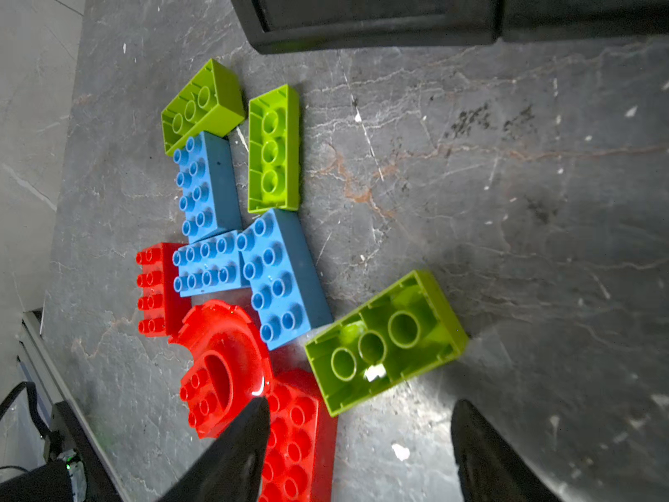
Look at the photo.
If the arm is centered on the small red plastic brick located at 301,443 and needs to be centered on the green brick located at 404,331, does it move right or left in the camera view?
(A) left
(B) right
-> B
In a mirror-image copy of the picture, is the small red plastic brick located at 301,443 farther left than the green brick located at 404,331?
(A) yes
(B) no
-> B
